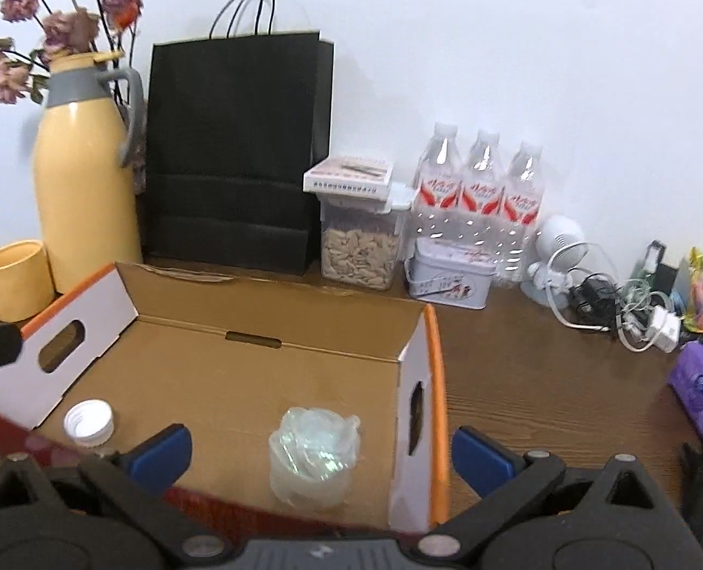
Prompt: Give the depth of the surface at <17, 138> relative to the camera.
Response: Around 613 mm

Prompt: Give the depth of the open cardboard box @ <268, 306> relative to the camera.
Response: Around 373 mm

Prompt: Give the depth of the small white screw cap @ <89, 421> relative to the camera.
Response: Around 241 mm

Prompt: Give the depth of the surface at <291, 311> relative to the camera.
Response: Around 373 mm

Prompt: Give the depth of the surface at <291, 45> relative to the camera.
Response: Around 418 mm

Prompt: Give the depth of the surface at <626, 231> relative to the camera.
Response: Around 555 mm

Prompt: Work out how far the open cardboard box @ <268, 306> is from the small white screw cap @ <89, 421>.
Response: Around 194 mm

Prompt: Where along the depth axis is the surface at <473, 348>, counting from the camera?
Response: Around 429 mm

